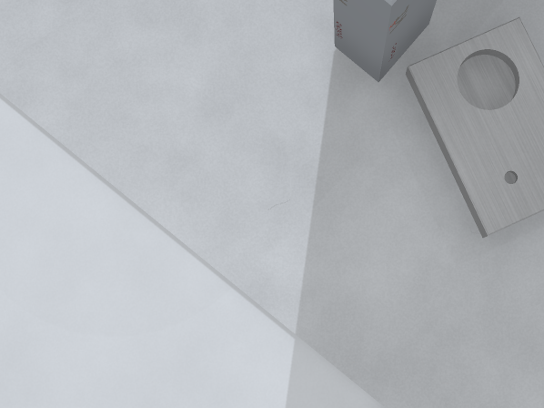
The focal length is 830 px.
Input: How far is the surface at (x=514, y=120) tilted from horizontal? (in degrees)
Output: 0
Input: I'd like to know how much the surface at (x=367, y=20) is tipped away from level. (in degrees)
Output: 90
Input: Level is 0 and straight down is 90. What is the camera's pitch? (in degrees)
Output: 82
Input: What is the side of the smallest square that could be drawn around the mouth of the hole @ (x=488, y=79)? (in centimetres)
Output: 2
